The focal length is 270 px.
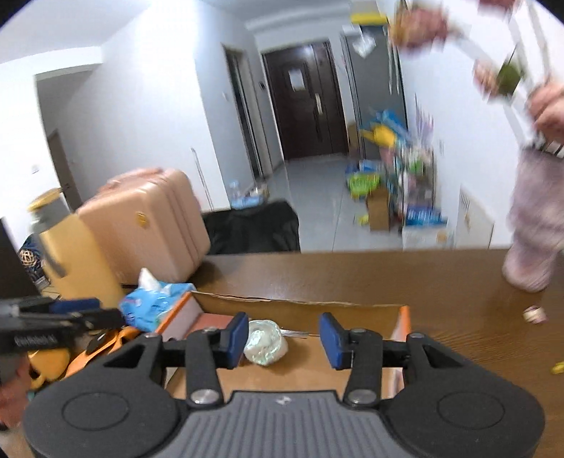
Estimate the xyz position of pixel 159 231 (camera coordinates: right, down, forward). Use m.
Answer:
(-0.234, 0.001, 0.476)

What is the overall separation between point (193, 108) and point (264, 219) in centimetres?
193.9

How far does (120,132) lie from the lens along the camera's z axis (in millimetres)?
2753

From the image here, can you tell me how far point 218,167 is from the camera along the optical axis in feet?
8.896

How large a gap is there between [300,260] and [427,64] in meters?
1.687

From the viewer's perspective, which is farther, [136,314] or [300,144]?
[300,144]

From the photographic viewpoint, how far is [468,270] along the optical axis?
0.409 metres

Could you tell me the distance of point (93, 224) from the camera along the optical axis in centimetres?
50.2

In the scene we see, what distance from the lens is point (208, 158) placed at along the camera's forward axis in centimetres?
268.5

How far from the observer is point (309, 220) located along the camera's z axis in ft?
8.260

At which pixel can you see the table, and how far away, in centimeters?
(356, 276), 47.2 centimeters

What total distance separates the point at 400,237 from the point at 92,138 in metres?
3.904

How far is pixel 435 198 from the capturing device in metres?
1.690

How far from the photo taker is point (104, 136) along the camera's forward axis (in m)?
2.822

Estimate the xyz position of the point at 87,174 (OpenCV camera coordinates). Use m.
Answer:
(-2.898, -0.892, 3.190)

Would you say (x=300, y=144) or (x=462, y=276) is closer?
(x=462, y=276)

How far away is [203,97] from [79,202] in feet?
9.053

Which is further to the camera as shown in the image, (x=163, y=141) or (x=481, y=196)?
(x=163, y=141)
